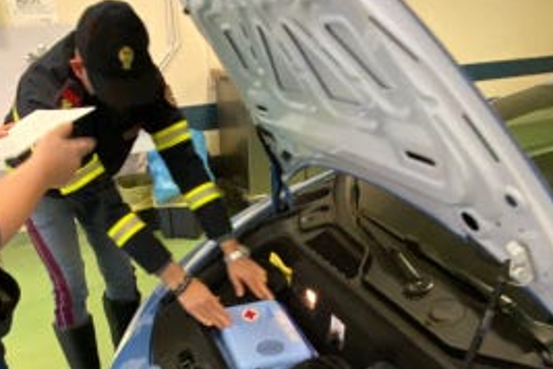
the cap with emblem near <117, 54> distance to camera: 1.8 metres
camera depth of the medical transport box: 1.7 metres
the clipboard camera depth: 1.4 metres
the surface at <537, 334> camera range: 1.4 metres
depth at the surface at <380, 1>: 1.0 metres
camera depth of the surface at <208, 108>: 4.6 metres
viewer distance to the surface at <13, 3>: 3.8 metres
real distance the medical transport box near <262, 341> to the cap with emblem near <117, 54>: 0.8 metres
